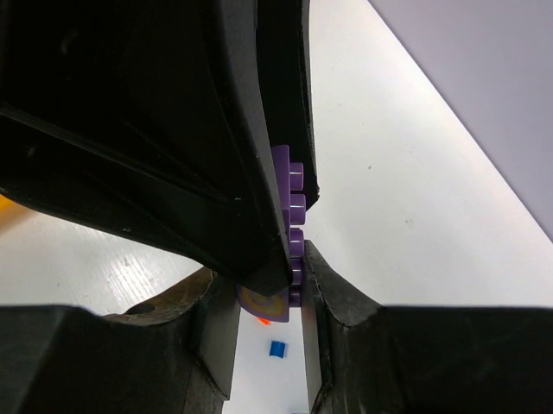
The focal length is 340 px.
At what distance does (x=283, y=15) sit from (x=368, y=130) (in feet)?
1.19

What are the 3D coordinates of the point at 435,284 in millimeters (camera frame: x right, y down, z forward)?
(184, 96, 408)

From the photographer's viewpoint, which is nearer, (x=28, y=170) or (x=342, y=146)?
(x=28, y=170)

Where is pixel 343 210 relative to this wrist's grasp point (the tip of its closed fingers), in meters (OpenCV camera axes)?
(0.079, -0.012, 0.270)

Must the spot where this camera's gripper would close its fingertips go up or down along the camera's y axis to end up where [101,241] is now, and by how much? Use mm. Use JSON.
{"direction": "down", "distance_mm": 23}

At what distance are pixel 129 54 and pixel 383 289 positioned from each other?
396 millimetres

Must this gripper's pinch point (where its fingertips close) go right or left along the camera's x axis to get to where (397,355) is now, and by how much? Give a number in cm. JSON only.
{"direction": "right", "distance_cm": 1.6}

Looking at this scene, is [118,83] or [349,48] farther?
[349,48]

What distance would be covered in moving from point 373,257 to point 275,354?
0.16 metres

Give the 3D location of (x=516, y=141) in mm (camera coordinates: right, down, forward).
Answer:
(278, -77, 401)

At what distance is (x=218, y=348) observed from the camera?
8.8 centimetres

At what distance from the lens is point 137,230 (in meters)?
0.09

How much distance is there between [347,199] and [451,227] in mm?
136

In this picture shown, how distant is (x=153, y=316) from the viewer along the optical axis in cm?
6.8

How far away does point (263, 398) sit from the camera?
37.0 centimetres

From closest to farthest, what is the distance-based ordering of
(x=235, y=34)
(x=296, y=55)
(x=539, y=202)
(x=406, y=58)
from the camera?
1. (x=235, y=34)
2. (x=296, y=55)
3. (x=539, y=202)
4. (x=406, y=58)

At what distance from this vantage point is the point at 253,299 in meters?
0.13

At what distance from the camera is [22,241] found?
38.5 centimetres

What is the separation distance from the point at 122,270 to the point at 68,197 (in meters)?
0.35

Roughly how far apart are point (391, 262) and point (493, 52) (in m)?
0.26

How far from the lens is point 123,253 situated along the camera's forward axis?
390mm

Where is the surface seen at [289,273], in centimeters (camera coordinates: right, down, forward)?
(0.2, 2.1, 10.3)

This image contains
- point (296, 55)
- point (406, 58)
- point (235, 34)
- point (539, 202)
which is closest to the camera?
point (235, 34)

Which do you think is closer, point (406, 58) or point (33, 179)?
point (33, 179)

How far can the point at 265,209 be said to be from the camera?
8.1cm

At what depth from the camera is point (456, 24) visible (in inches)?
15.09

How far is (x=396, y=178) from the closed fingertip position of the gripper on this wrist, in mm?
324
